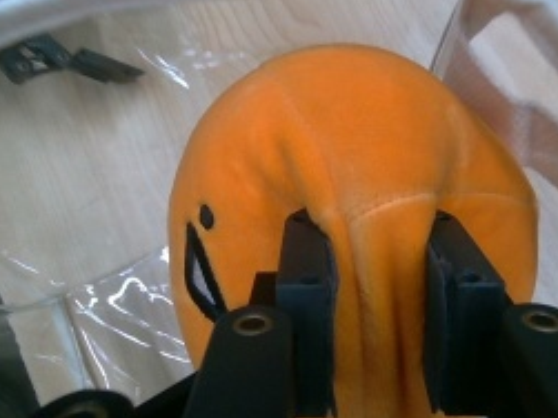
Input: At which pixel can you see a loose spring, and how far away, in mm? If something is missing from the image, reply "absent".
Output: absent
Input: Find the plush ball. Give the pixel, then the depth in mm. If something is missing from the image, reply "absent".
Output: (356, 198), 91 millimeters
